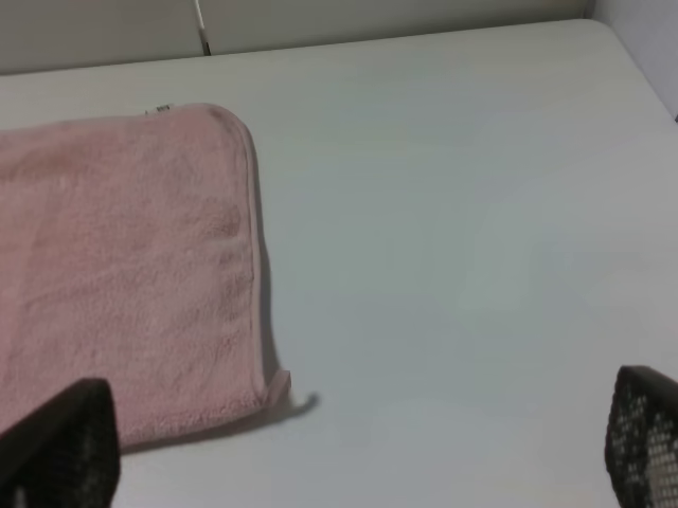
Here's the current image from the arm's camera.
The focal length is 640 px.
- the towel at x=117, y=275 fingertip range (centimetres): 37
